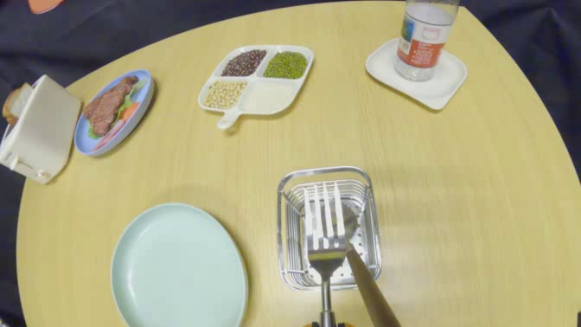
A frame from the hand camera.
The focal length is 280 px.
### Please identify which of the pale green plate @ 178,279 and the white square coaster @ 444,86 is nearest the camera.
A) the white square coaster B) the pale green plate
B) the pale green plate

### How far away does the surface at 491,179 sit from the point where this was shot?
A) 10.6 inches B) 5.2 inches
A) 10.6 inches

### Tell me which of the surface at 536,234 and the surface at 503,322 is more distant from the lens.
A) the surface at 536,234 B) the surface at 503,322
A) the surface at 536,234

### Estimate depth: the surface at 346,321.
A) 19.6 inches B) 42.7 inches C) 4.1 inches D) 9.0 inches
D) 9.0 inches

### How far into the scene is the surface at 207,305, counting from the camera?
A) 15.8 inches B) 6.6 inches C) 4.3 inches D) 10.2 inches
D) 10.2 inches

### What is the distance between the camera and the surface at 507,125?
A) 23.1 inches B) 11.8 inches C) 6.1 inches D) 45.1 inches
B) 11.8 inches

### In the actual world, the pale green plate @ 178,279 is how far from the surface at 346,321?
A) 7.8 inches B) 23.2 inches C) 4.5 inches D) 13.4 inches
A) 7.8 inches

